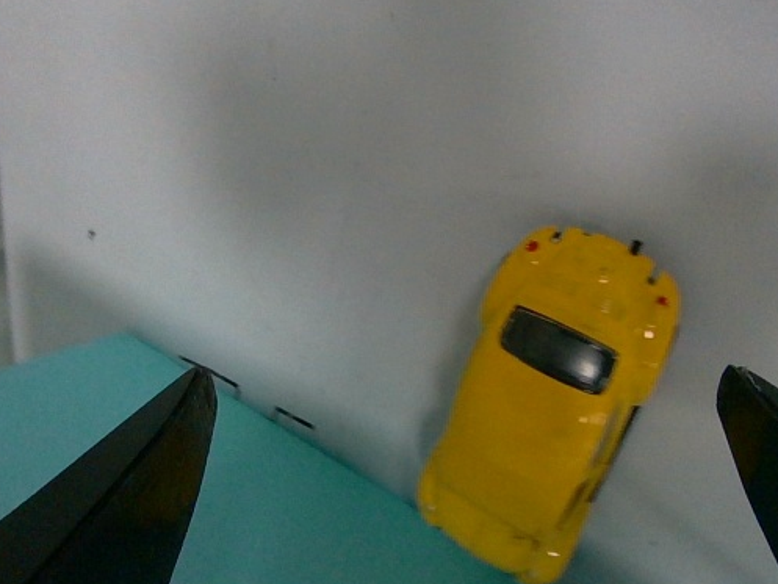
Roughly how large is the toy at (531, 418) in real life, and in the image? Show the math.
Actual size ≈ 8.9 cm
Edge pixels: (468, 550), (618, 241)
Apparent size = √((618 − 468)² + (550 − 241)²) = 343 px
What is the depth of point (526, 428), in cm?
14.6
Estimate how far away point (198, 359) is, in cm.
26.4
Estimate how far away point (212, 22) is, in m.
0.22
